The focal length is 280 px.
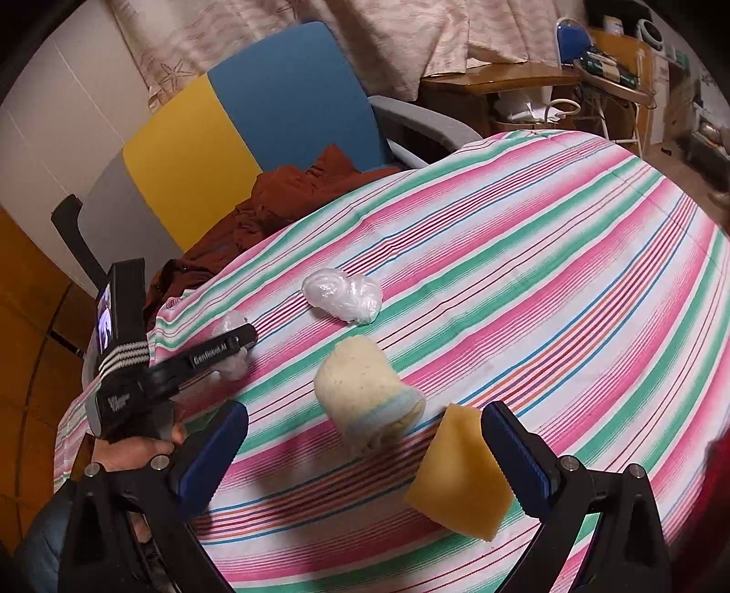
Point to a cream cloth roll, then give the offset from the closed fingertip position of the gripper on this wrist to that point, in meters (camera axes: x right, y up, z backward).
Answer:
(365, 392), offset (0.000, -0.008, -0.038)

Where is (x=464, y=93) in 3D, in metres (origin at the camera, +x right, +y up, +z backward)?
(0.253, 0.568, -0.499)

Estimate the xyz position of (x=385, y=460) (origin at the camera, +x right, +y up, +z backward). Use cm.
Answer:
(1.5, -9.7, -17.5)

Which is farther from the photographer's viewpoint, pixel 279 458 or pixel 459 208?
pixel 459 208

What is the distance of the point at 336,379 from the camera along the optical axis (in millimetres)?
179

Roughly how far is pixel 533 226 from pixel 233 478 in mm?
368

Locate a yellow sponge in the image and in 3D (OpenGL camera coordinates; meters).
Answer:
[461, 479], at (0.051, -0.083, -0.123)

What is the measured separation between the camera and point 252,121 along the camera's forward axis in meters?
0.603

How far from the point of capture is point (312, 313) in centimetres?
26.9

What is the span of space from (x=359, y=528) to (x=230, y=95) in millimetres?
949

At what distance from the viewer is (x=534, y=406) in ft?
0.513

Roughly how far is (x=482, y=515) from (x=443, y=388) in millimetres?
96

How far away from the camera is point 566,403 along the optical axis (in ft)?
0.485

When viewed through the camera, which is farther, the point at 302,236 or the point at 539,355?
the point at 302,236

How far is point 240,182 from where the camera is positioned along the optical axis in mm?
707

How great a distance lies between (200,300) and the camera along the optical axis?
355mm

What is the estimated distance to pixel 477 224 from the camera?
0.835 ft

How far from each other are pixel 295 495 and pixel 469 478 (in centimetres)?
13.2
